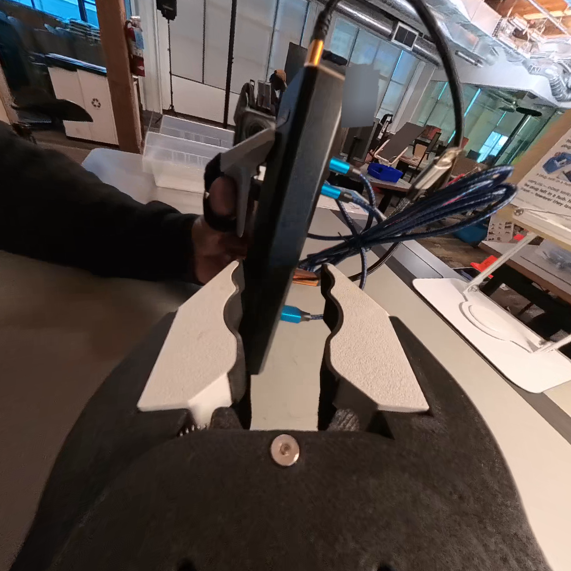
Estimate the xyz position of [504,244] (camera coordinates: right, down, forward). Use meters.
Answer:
(1.366, -0.257, 1.496)

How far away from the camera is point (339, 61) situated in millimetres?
4889

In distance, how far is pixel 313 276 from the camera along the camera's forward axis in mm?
166

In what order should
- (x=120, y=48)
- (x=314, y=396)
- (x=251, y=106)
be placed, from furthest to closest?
(x=251, y=106), (x=120, y=48), (x=314, y=396)

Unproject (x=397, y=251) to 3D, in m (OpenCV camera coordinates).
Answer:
(0.260, -0.079, 0.554)

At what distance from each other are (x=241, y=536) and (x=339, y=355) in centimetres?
4.9

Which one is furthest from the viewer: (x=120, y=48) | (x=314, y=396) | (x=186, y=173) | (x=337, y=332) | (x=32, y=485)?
(x=120, y=48)

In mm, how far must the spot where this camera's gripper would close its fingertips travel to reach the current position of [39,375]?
211

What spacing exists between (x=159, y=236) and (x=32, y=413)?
173 millimetres

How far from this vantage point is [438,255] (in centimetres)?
306.3

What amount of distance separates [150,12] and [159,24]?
17.6 centimetres

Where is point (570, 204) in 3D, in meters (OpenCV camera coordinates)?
(0.418, -0.119, 0.351)

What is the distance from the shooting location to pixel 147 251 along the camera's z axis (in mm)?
262

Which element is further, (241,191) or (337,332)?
(241,191)

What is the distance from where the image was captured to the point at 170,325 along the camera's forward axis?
0.088 meters

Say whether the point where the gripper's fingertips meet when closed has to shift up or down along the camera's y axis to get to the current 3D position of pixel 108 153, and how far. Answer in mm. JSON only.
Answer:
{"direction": "up", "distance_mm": 302}

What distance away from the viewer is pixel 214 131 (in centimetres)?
62.5

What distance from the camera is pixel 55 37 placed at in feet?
10.338

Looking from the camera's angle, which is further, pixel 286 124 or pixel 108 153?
pixel 108 153

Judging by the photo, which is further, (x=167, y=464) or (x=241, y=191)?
(x=241, y=191)

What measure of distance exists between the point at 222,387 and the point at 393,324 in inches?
2.56

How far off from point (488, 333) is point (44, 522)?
0.493 metres

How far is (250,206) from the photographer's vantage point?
22.1cm

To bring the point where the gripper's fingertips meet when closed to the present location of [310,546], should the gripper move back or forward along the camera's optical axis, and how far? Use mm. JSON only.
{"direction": "back", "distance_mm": 115}

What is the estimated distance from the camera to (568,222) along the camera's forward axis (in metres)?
0.351

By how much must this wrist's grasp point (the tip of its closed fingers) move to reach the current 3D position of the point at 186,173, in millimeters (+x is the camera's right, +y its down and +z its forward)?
(-203, -218, 343)

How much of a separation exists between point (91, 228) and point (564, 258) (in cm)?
218.2
